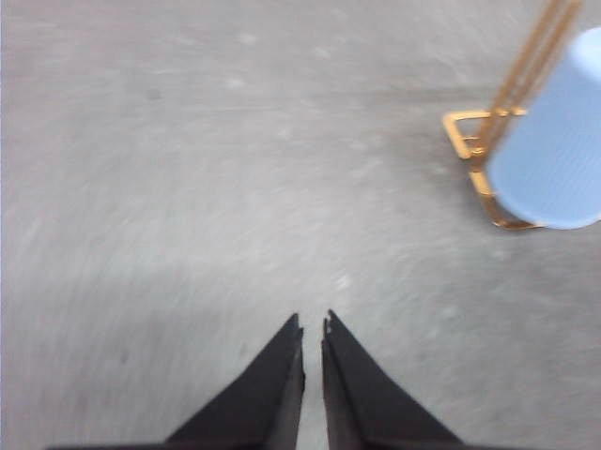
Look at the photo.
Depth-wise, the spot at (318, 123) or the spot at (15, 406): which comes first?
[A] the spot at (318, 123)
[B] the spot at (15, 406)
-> B
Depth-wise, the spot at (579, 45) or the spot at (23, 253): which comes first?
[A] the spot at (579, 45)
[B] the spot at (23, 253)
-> A
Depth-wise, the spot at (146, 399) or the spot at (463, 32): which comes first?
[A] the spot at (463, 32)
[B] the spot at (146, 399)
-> B
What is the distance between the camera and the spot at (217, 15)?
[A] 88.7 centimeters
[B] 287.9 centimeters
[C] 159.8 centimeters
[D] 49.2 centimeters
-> D
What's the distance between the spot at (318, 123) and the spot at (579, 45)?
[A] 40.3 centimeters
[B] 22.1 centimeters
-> B
